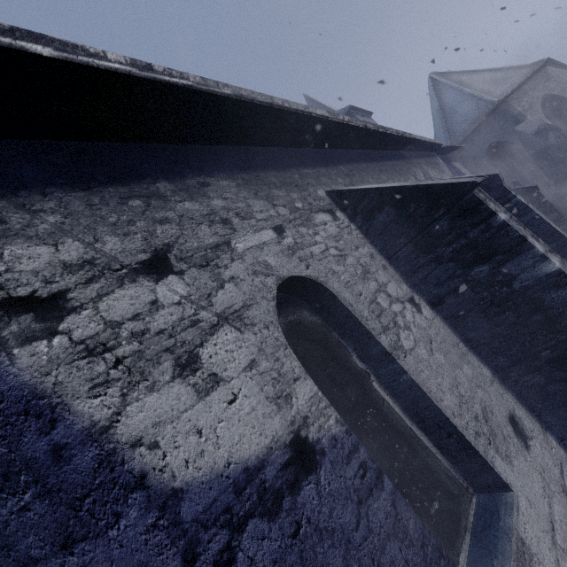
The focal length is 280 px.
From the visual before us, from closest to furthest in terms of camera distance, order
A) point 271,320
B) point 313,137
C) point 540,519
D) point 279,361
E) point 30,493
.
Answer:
point 30,493 → point 279,361 → point 271,320 → point 540,519 → point 313,137

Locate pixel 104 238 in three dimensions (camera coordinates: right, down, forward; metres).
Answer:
(-1.18, -0.29, 1.86)

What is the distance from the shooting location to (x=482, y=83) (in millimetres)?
15000

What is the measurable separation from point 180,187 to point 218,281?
1.02 meters

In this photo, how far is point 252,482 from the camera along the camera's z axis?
4.86 feet

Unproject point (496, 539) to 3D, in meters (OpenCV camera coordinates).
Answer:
(1.64, 1.97, 2.18)

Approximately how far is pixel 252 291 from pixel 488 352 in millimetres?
3017

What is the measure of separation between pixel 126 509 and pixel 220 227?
1938 millimetres

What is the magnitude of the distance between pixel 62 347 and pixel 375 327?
241cm

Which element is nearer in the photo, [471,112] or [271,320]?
[271,320]

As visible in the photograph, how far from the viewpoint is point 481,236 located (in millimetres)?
3027

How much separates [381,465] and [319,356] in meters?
0.98

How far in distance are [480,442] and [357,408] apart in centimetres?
117

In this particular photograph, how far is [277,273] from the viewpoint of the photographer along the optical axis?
2508 millimetres

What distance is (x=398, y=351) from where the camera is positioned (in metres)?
2.72

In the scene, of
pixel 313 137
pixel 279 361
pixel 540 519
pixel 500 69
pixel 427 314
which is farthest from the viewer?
pixel 500 69

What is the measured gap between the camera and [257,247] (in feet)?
8.43

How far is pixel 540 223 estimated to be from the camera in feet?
19.4

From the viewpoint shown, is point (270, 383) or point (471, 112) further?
point (471, 112)

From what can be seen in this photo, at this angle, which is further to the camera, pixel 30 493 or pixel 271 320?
pixel 271 320

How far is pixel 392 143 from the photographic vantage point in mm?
6840

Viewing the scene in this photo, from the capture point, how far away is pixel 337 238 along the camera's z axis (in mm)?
3387

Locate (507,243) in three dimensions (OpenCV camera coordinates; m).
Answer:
(2.30, -0.41, 2.92)
